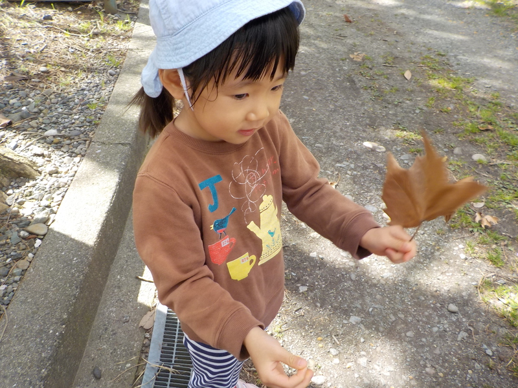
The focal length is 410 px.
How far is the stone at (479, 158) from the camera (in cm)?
301.0
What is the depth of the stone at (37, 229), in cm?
210.4
